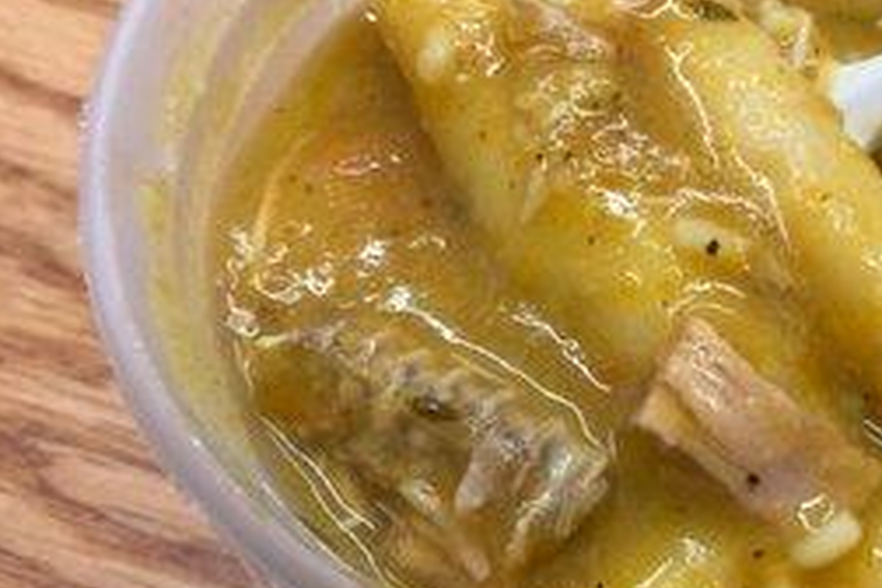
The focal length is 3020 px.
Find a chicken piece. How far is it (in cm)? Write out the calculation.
Pixel: (495, 428)
Edges: (309, 327), (572, 530)
Size in the image = √((572 − 309)² + (530 − 327)²) = 332 px
True size ≈ 2.7 cm
Depth = focal length × true size ÷ size in the image = 3020 × 2.7 ÷ 332 = 24.6 cm
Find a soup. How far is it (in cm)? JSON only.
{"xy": [743, 295], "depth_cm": 25.0}
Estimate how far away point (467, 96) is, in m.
0.259
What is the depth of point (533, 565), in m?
0.241
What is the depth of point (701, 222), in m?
0.253
